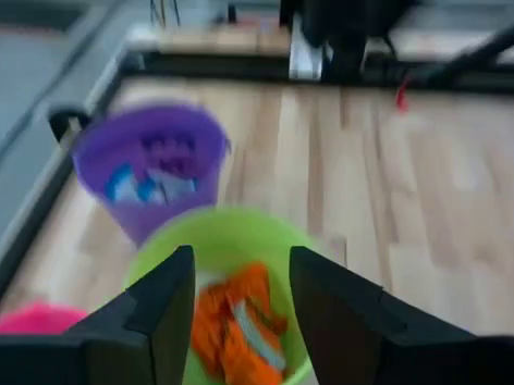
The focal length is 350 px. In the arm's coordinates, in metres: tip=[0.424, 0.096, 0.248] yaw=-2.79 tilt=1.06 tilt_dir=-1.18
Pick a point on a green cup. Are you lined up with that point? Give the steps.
Green cup: pixel (235, 237)
Going straight down, the gripper lands: below the picture
Offset right in the picture ≈ -0.001 m
Offset up in the picture ≈ 0.122 m
Picture right, in the arm's axes = (cos(yaw), sin(yaw)) = (cos(-2.79), sin(-2.79)) = (-0.939, -0.344)
Picture up, in the arm's axes = (-sin(yaw), cos(yaw)) = (0.344, -0.939)
Move = offset right × picture right + offset up × picture up = -0.001 × (-0.939, -0.344) + 0.122 × (0.344, -0.939) = (0.043, -0.114) m
Goal = tip + move = (0.424, 0.096) + (0.043, -0.114) = (0.467, -0.018) m
Length of the move = √(0.043² + (-0.114)²) = 0.122 m
Lined up (within 0.02 m)? 0.122 ≥ 0.02, so no
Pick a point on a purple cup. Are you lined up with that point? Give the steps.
Purple cup: pixel (110, 147)
Going straight down, the gripper lands: below the picture
Offset right in the picture ≈ -0.135 m
Offset up in the picture ≈ 0.242 m
Picture right, in the arm's axes = (cos(yaw), sin(yaw)) = (cos(-2.79), sin(-2.79)) = (-0.939, -0.344)
Picture up, in the arm's axes = (-sin(yaw), cos(yaw)) = (0.344, -0.939)
Move = offset right × picture right + offset up × picture up = -0.135 × (-0.939, -0.344) + 0.242 × (0.344, -0.939) = (0.210, -0.181) m
Goal = tip + move = (0.424, 0.096) + (0.210, -0.181) = (0.634, -0.085) m
Length of the move = √(0.210² + (-0.181)²) = 0.277 m
Lined up (within 0.02 m)? 0.277 ≥ 0.02, so no
